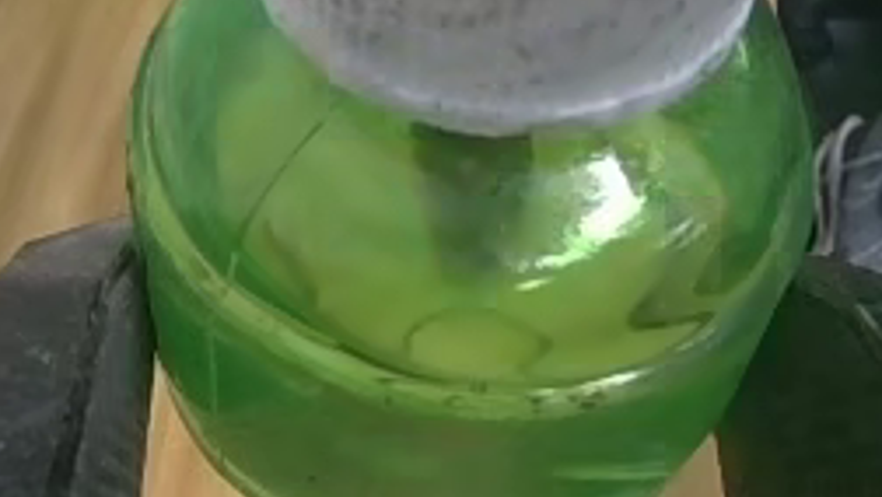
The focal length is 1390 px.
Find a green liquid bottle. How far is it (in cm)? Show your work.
Pixel: (442, 344)
Endpoints: (137, 217), (767, 311)
Apparent size = sqrt((767 - 137)^2 + (311 - 217)^2) = 637 px
True size: about 3.8 cm
Depth = focal length * true size / apparent size = 1390 * 3.8 / 637 = 8.3 cm
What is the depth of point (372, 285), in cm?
7.6
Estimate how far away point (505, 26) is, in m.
0.063
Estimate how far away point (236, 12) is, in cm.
7.7
